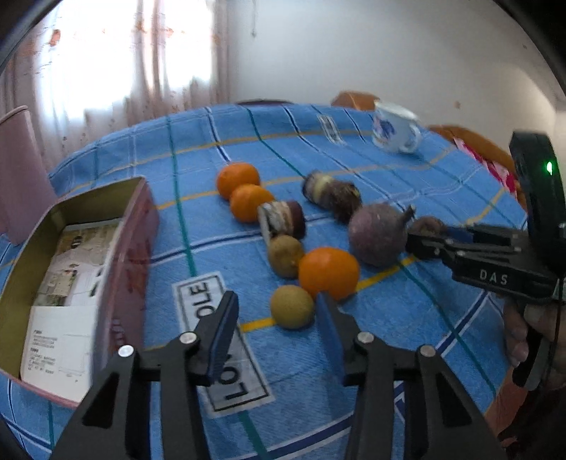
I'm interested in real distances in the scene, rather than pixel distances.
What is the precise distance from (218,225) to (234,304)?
0.316 ft

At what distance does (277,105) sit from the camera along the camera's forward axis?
0.375m

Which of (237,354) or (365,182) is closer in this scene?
(237,354)

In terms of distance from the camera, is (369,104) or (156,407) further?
(369,104)

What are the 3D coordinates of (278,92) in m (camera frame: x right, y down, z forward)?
(0.017, -1.688, 2.019)

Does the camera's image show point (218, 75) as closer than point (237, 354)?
No

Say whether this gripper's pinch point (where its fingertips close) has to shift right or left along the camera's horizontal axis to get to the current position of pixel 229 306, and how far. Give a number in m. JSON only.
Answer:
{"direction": "left", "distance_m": 0.024}

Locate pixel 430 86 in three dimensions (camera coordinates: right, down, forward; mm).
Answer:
(1850, -1861, 1575)

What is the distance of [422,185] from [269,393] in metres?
0.342

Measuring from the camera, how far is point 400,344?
11.1 centimetres

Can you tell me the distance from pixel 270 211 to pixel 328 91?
2.490 m

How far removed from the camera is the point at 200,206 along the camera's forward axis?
8.30 inches

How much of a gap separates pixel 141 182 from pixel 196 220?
0.218 ft

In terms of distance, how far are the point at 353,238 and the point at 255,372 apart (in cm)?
11.2

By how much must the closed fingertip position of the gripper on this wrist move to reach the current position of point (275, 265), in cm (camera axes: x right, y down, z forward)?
(0.0, -1.9, 1.6)

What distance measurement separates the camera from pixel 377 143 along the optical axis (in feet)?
1.301

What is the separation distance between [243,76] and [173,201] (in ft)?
8.200

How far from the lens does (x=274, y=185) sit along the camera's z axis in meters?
0.245

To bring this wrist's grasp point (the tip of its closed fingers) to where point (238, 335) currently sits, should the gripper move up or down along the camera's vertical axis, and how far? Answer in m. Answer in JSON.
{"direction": "down", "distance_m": 0.021}

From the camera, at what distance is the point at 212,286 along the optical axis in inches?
5.65

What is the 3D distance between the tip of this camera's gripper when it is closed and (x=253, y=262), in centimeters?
4.0

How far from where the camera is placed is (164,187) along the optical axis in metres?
0.242

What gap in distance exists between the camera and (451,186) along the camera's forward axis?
0.291 m

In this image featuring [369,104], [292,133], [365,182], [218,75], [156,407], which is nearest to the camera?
[156,407]

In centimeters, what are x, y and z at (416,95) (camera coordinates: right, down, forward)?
(165.3, -173.1, 170.7)

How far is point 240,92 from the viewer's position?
6.669ft

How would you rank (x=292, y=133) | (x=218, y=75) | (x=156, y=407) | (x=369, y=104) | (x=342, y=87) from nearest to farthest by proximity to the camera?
(x=156, y=407), (x=292, y=133), (x=369, y=104), (x=218, y=75), (x=342, y=87)
